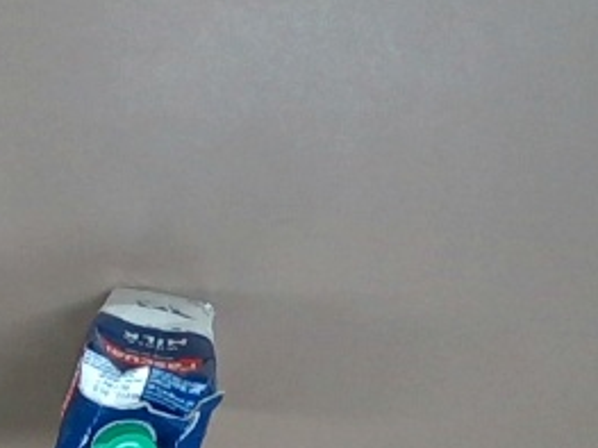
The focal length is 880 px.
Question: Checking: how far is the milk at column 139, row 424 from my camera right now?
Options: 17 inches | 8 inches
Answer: 17 inches

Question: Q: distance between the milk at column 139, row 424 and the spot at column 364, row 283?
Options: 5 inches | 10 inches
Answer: 10 inches

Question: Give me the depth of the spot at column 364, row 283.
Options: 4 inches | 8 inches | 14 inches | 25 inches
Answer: 25 inches

